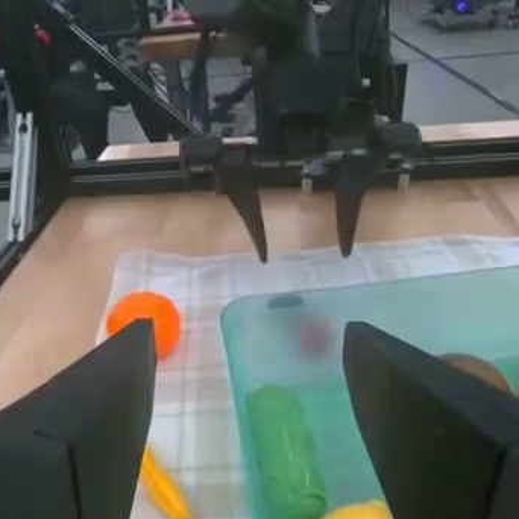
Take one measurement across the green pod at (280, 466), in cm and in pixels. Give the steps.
Physical size ≈ 2.9 cm
Opposite edges: (259, 470), (316, 460)
Apparent size = √((316 − 259)² + (470 − 460)²) = 58 px
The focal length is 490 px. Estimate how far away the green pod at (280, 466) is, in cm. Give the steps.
Depth = focal length × physical size ÷ apparent size = 490 × 2.9 ÷ 58 = 24.5 cm
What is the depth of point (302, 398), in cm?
30.8
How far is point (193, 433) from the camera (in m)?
0.295
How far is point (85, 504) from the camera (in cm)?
6.4
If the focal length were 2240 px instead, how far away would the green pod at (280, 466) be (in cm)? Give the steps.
Depth = focal length × physical size ÷ apparent size = 2240 × 2.9 ÷ 58 = 112.0 cm
